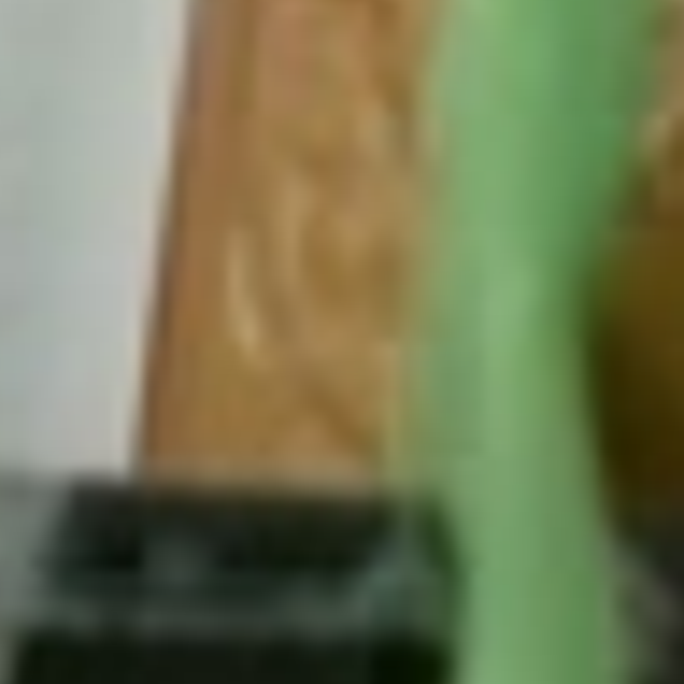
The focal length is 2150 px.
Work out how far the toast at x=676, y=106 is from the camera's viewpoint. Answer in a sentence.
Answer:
Measured from the camera, the toast at x=676, y=106 is 0.097 m away.
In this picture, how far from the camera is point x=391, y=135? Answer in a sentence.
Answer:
Relative to the camera, point x=391, y=135 sits at a depth of 0.109 m.
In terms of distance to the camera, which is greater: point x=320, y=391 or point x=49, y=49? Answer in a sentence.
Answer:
Checking point x=320, y=391 against point x=49, y=49, the farther from the camera turns out to be point x=49, y=49.
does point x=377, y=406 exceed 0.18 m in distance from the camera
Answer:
no
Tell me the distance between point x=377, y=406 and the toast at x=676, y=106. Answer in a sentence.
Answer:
The direct distance between point x=377, y=406 and the toast at x=676, y=106 works out to 0.024 m.
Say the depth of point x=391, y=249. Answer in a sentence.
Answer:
The estimated depth of point x=391, y=249 from the camera is 0.110 m.
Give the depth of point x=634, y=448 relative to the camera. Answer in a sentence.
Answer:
The depth of point x=634, y=448 is 0.100 m.
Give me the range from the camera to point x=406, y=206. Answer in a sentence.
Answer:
In this image, the depth of point x=406, y=206 is roughly 0.109 m.
